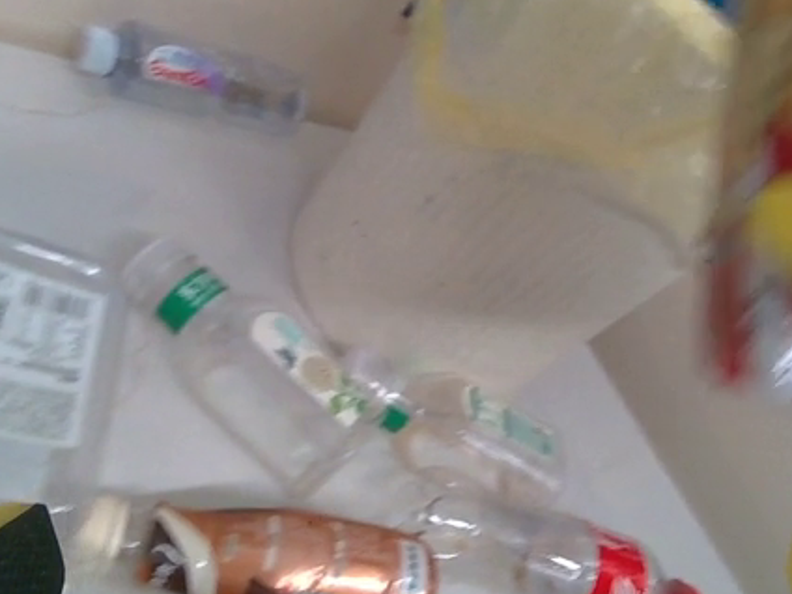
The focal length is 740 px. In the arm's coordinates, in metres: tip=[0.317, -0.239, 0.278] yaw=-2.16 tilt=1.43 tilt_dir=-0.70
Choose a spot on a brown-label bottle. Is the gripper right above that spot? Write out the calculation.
Brown-label bottle: pixel (288, 576)
Where the gripper would land: below the picture
Error right in the picture ≈ 0.082 m
Error up in the picture ≈ 0.124 m
Picture right, in the arm's axes = (cos(yaw), sin(yaw)) = (cos(-2.16), sin(-2.16)) = (-0.556, -0.831)
Picture up, in the arm's axes = (-sin(yaw), cos(yaw)) = (0.831, -0.556)
Move = error right · picture right + error up · picture up = 0.082 · (-0.556, -0.831) + 0.124 · (0.831, -0.556) = (0.057, -0.137) m
Target = tip + move = (0.317, -0.239) + (0.057, -0.137) = (0.374, -0.376) m
Distance to move = √(0.057² + (-0.137)²) = 0.148 m
Lined up (within 0.02 m)? 0.148 ≥ 0.02, so no
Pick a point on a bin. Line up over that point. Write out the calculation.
Bin: pixel (540, 174)
Where the gripper would land: below the picture
Error right in the picture ≈ 0.114 m
Error up in the picture ≈ 0.286 m
Picture right, in the arm's axes = (cos(yaw), sin(yaw)) = (cos(-2.16), sin(-2.16)) = (-0.556, -0.831)
Picture up, in the arm's axes = (-sin(yaw), cos(yaw)) = (0.831, -0.556)
Move = error right · picture right + error up · picture up = 0.114 · (-0.556, -0.831) + 0.286 · (0.831, -0.556) = (0.174, -0.254) m
Target = tip + move = (0.317, -0.239) + (0.174, -0.254) = (0.491, -0.493) m
Distance to move = √(0.174² + (-0.254)²) = 0.308 m
Lined up before the move (within 0.02 m)? 0.308 ≥ 0.02, so no
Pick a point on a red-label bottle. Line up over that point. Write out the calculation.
Red-label bottle: pixel (604, 579)
Where the gripper would land: below the picture
Error right in the picture ≈ 0.284 m
Error up in the picture ≈ 0.189 m
Picture right, in the arm's axes = (cos(yaw), sin(yaw)) = (cos(-2.16), sin(-2.16)) = (-0.556, -0.831)
Picture up, in the arm's axes = (-sin(yaw), cos(yaw)) = (0.831, -0.556)
Move = error right · picture right + error up · picture up = 0.284 · (-0.556, -0.831) + 0.189 · (0.831, -0.556) = (-0.001, -0.341) m
Target = tip + move = (0.317, -0.239) + (-0.001, -0.341) = (0.316, -0.580) m
Distance to move = √((-0.001)² + (-0.341)²) = 0.341 m
Lined up before the move (within 0.02 m)? 0.341 ≥ 0.02, so no
